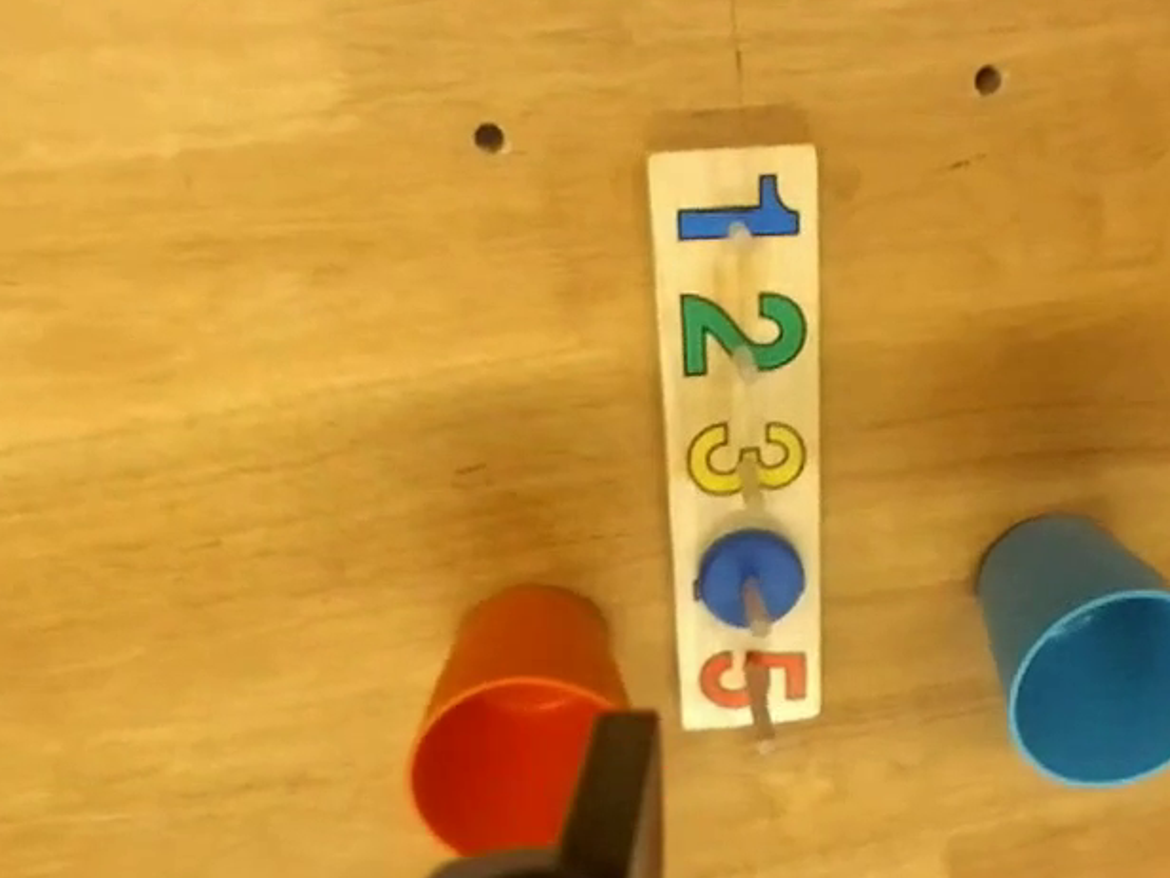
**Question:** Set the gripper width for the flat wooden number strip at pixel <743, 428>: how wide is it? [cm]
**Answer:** 5.5 cm

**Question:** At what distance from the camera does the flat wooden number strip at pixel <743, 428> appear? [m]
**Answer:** 0.487 m

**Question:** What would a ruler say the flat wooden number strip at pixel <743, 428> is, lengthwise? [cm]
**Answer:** 21.0 cm

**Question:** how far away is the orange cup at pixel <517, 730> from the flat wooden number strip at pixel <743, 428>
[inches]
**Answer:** 5.8 in

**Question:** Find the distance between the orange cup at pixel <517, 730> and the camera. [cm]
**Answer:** 53.0 cm

